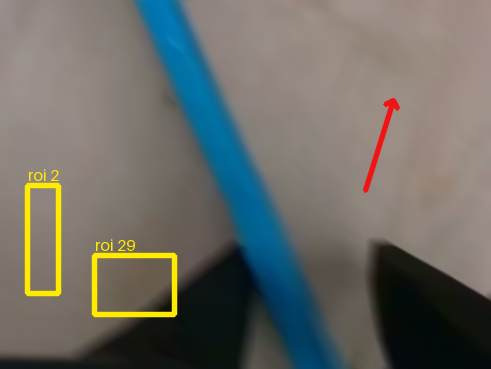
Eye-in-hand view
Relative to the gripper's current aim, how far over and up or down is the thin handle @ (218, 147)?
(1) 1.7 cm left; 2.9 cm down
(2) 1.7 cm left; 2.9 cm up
2
